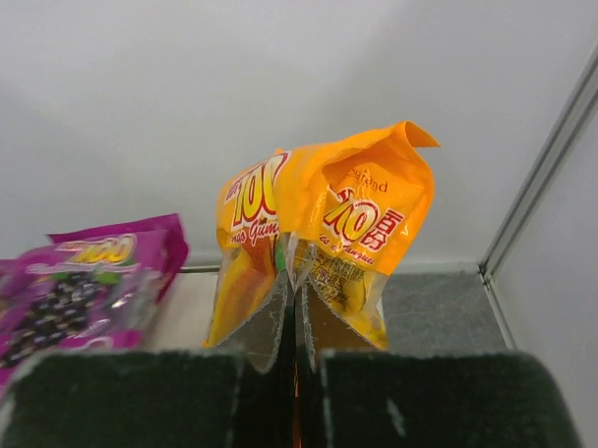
(1) How much depth separates the point at x=269, y=215 from the point at x=397, y=321?
Solution: 566 millimeters.
(2) How much depth separates the point at x=120, y=296 from the point at x=290, y=78?
Solution: 242 millimeters.
(3) How much depth separates the point at x=222, y=220 from the point at x=582, y=161?
Solution: 345 millimeters.
(4) Depth estimate for the point at x=296, y=141, please.
Solution: 596 millimeters.
(5) Measure the point at x=582, y=161 to the point at x=296, y=141, straight line.
Solution: 414 millimeters.
